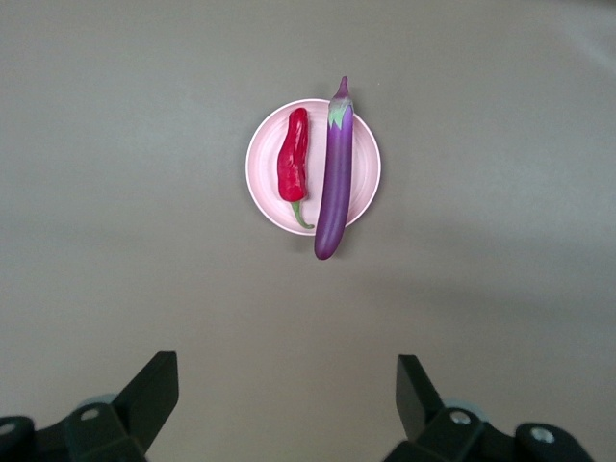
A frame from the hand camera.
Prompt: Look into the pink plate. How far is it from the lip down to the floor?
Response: 2 cm

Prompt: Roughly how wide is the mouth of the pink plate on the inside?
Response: 19 cm

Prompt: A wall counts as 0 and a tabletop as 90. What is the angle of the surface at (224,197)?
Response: 90°

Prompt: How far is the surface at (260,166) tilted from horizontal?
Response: 17°

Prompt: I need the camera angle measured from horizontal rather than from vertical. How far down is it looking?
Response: 82°

